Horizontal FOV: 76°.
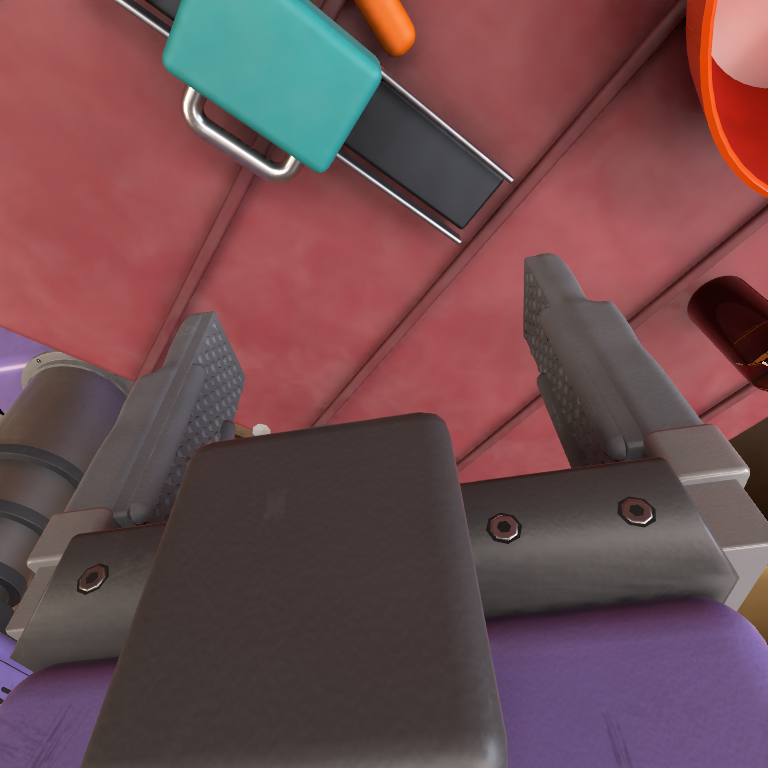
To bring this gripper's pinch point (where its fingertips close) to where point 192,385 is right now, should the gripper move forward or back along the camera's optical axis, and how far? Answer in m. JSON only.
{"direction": "back", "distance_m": 0.031}

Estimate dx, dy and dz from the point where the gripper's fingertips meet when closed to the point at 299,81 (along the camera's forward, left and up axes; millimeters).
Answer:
(75, 37, 124)

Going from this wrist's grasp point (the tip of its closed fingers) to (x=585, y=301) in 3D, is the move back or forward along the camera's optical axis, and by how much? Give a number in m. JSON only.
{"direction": "back", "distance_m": 0.037}

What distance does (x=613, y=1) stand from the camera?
0.902 ft

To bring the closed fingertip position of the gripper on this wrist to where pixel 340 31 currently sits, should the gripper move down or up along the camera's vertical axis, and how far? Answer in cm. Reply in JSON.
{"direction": "up", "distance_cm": 14.5}

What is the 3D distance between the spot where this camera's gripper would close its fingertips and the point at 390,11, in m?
0.20

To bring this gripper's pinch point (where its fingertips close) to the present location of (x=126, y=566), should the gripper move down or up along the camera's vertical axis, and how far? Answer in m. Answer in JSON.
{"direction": "down", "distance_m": 0.047}

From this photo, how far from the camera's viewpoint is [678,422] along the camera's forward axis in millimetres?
88

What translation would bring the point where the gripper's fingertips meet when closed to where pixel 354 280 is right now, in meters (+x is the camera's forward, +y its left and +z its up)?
(0.226, 0.020, 0.061)

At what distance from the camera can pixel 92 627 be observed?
6.7 centimetres

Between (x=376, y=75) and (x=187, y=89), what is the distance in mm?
102

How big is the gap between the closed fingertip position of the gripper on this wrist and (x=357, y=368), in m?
0.28

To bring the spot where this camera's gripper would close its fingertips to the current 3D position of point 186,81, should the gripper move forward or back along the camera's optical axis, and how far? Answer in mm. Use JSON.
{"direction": "forward", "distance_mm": 75}

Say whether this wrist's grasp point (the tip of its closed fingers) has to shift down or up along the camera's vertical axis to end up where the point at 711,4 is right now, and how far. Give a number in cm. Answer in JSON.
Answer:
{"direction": "up", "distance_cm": 13.5}

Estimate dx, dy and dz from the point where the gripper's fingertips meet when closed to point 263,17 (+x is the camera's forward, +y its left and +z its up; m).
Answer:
(0.059, 0.050, 0.142)

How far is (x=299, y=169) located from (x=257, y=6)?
82 mm

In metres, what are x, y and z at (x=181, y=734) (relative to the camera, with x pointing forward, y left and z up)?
(0.036, 0.015, -0.025)

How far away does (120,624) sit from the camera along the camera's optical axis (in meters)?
0.07

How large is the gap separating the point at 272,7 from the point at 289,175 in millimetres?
84

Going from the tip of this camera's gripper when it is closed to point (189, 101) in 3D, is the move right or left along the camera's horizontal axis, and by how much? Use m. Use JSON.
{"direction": "left", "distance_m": 0.099}
